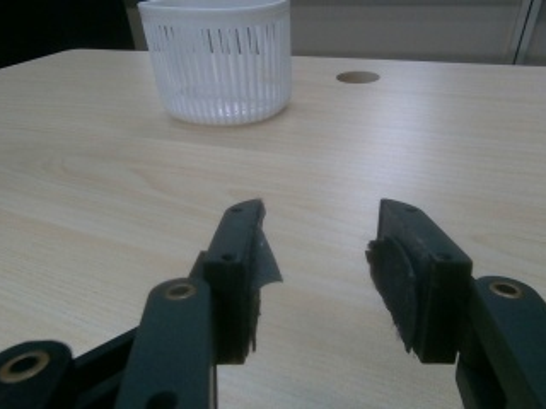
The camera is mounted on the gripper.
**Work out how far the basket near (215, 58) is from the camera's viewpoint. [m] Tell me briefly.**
Maybe 0.293 m.

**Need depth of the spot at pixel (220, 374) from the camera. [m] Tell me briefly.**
Looks like 0.142 m.

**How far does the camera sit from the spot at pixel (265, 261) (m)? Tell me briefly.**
0.087 m.

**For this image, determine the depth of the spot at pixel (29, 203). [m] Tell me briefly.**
About 0.254 m.

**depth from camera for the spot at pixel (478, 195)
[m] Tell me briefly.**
Somewhere near 0.226 m.

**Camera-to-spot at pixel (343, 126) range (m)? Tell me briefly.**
0.319 m or so.

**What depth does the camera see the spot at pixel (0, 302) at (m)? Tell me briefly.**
About 0.181 m from the camera.

